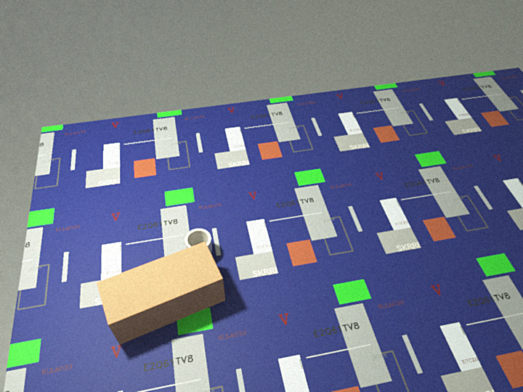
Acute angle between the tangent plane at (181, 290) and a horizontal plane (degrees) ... 1
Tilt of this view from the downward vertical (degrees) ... 40
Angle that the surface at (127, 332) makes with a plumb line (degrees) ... 0
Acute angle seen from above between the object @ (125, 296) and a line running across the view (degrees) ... 25
